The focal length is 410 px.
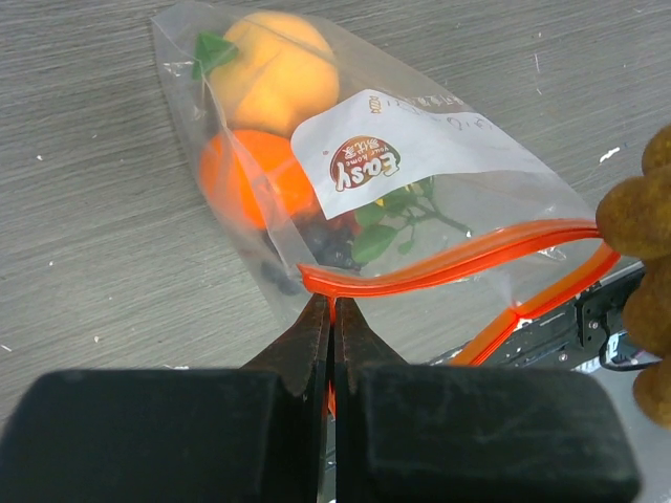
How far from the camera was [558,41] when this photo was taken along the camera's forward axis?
39.7 centimetres

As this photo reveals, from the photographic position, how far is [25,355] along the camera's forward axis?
29.6 cm

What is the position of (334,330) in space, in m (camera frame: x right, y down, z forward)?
(0.000, 0.020, 0.107)

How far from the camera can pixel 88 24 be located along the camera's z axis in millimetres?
262

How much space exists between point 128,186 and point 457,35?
0.983 feet

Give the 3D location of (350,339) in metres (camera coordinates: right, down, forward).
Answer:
(0.004, 0.020, 0.098)

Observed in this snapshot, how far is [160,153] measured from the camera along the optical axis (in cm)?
29.6

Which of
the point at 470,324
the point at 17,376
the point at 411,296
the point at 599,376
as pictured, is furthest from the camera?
the point at 599,376

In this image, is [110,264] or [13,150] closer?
[13,150]

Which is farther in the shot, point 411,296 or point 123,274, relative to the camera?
point 411,296

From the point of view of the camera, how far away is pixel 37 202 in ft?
0.903

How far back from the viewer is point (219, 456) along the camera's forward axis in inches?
1.20

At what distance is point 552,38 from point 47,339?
0.510m

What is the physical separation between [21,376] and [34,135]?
174 millimetres

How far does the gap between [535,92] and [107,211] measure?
39.8cm

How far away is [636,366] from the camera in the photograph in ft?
1.862

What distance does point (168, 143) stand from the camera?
296mm
